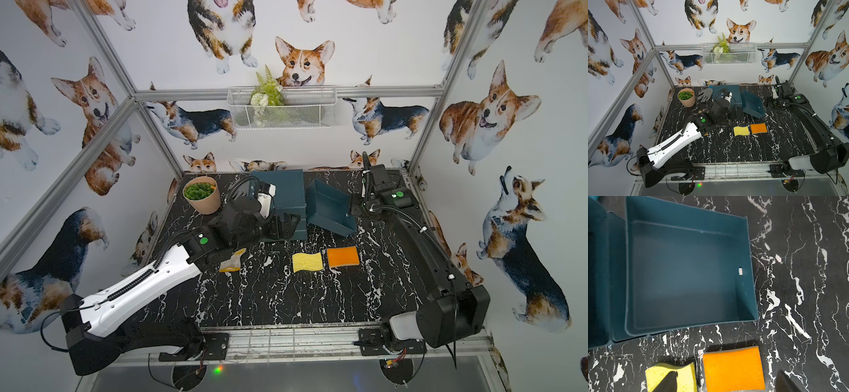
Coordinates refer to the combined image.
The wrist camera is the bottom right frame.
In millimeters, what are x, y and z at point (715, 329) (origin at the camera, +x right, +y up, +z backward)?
(-7, -71, -336)

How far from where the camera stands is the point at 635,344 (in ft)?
1.246

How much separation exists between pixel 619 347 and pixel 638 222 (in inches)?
11.34

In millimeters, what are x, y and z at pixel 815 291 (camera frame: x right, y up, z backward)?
(193, 5, -292)

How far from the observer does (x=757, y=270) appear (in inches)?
12.81

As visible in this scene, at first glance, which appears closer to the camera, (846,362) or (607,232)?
(607,232)

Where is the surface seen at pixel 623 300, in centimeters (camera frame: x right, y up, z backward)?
(-14.5, -0.9, -24.2)

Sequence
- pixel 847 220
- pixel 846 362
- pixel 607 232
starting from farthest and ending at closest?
1. pixel 847 220
2. pixel 846 362
3. pixel 607 232

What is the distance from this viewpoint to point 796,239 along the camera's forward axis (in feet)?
1.019

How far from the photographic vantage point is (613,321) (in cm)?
22.3

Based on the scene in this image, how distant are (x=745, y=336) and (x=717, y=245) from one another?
18.8 cm

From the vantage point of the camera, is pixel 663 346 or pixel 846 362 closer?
pixel 846 362

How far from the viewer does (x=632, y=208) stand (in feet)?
0.770

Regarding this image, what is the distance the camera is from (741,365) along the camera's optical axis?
0.295m

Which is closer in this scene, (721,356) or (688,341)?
(721,356)

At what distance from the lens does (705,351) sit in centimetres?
33.6

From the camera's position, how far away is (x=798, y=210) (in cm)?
31.5

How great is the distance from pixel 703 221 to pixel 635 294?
0.166 metres

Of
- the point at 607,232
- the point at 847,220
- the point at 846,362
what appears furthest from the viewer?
the point at 847,220

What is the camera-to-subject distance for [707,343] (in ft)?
1.105

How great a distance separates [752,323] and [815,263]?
0.560 feet

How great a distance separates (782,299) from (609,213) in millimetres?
330

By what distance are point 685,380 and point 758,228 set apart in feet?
1.110
